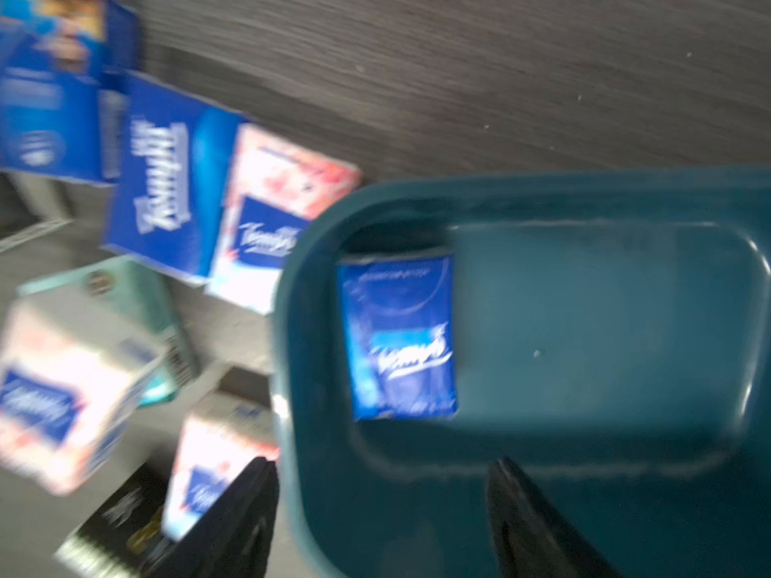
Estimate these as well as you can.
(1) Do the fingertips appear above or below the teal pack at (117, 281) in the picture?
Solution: below
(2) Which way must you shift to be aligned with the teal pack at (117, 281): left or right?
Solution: left
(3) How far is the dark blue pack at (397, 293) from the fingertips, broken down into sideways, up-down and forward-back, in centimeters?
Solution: 0 right, 2 up and 7 forward
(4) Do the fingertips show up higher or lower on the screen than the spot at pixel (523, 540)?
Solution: higher
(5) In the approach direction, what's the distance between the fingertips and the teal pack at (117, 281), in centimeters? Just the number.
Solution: 8
